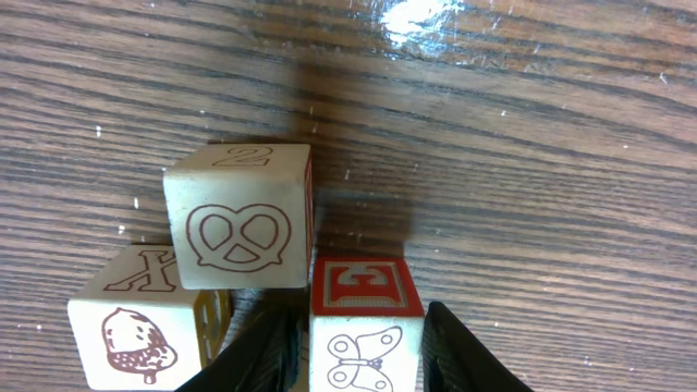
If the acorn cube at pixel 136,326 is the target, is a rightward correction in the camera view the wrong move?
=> yes
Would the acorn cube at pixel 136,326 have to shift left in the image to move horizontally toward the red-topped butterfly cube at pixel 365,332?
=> no
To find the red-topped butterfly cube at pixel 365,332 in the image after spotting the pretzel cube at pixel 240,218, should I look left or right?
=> right
